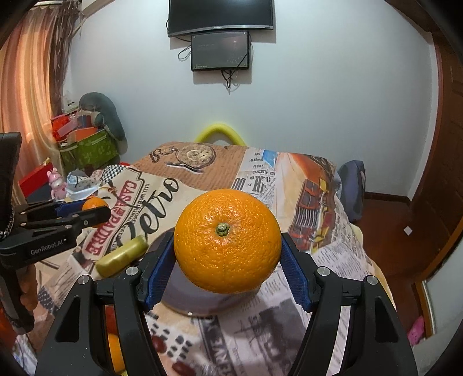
A grasp on the small orange at pixel 227,237 requires a jaw opening of about 0.06 m.
The range from the camera to the small orange at pixel 227,237 is 0.09 m.
